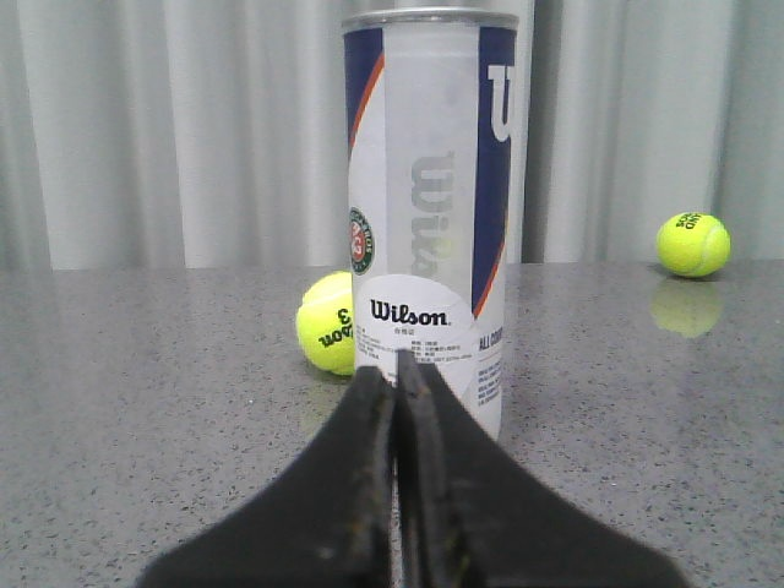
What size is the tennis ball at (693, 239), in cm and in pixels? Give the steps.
Actual span ≈ 6.3 cm
Edges: (693, 212), (693, 276)
Span in the image = 276 − 212 = 64 px
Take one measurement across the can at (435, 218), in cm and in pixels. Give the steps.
Actual span ≈ 6.9 cm
Edges: (349, 215), (506, 221)
Span in the image = √((506 − 349)² + (221 − 215)²) = 157 px
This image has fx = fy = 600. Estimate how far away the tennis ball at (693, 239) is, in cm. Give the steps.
Distance from the camera = focal length × actual span ÷ span in the image = 600 × 6.3 ÷ 64 = 59.1 cm
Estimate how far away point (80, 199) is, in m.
0.646
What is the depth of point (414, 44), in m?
0.231
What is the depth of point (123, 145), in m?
0.652
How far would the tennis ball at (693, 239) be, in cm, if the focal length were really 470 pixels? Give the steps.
Distance from the camera = focal length × actual span ÷ span in the image = 470 × 6.3 ÷ 64 = 46.3 cm
